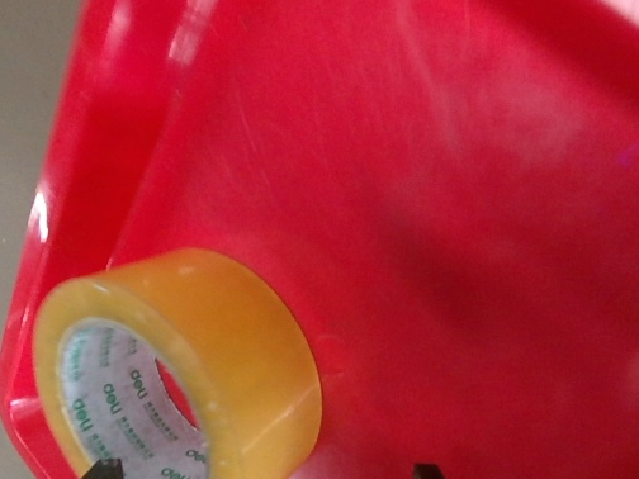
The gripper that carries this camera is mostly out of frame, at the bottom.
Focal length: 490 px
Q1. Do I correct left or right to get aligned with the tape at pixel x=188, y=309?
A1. left

